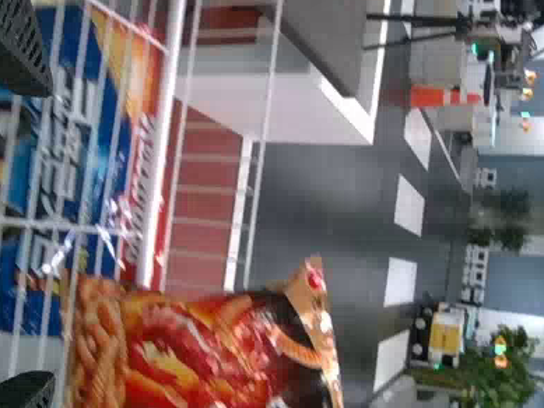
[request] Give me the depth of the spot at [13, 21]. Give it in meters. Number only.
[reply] 0.136
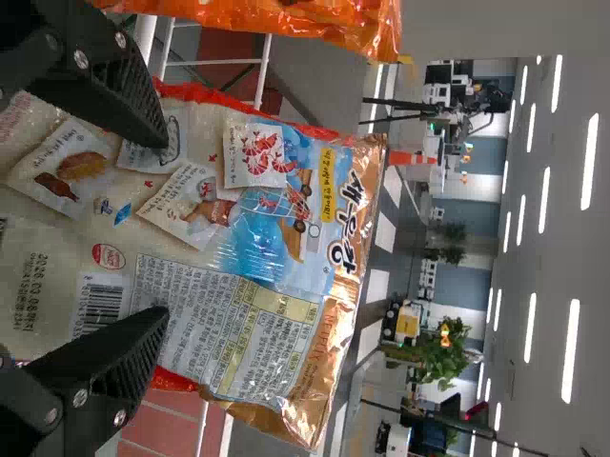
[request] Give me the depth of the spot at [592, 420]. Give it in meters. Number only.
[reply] 3.729
